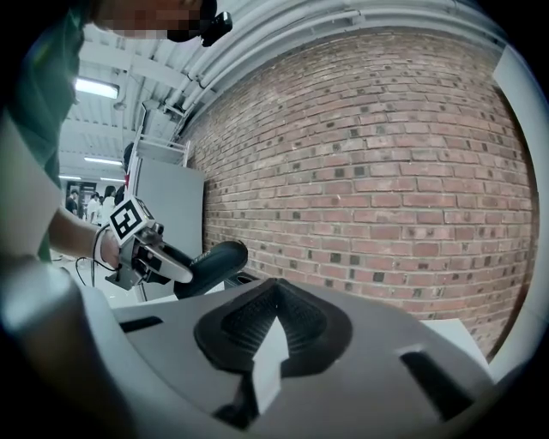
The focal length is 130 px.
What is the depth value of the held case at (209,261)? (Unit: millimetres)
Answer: 211
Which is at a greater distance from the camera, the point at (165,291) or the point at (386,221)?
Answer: point at (165,291)
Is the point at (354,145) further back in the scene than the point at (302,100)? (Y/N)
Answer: N.
